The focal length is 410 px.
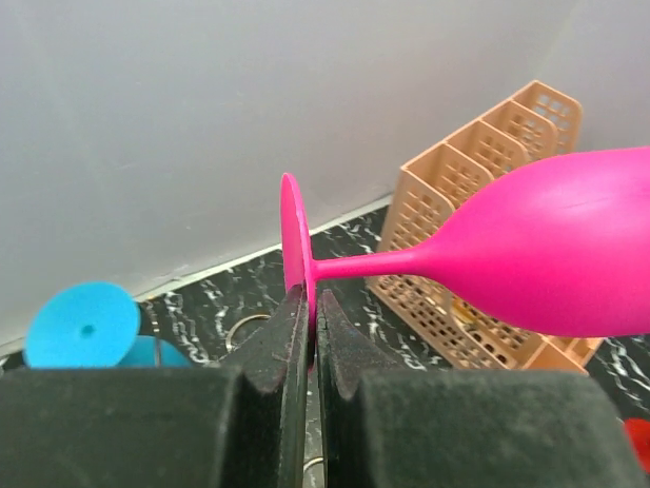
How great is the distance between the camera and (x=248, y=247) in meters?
0.740

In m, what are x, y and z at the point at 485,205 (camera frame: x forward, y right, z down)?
(0.160, 0.062, -0.015)

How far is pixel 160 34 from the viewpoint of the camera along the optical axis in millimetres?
436

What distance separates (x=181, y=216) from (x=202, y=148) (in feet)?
0.400

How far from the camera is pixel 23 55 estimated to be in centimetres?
38.6

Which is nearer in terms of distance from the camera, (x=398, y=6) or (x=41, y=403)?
(x=41, y=403)

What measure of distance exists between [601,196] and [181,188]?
0.543 metres

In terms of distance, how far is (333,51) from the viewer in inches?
22.04

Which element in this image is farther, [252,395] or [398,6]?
[398,6]

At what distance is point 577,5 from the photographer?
721 mm

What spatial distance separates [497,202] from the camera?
0.515 feet

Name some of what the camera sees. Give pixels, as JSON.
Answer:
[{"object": "pink wine glass", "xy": [557, 244]}]

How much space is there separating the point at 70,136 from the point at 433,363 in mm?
585

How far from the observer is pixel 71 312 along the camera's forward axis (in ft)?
0.946

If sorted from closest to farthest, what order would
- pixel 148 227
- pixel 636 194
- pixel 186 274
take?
pixel 636 194 → pixel 148 227 → pixel 186 274

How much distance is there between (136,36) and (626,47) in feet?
2.440

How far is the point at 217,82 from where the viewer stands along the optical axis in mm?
508

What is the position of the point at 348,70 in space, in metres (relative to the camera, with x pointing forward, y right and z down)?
(0.596, 0.033, -0.251)
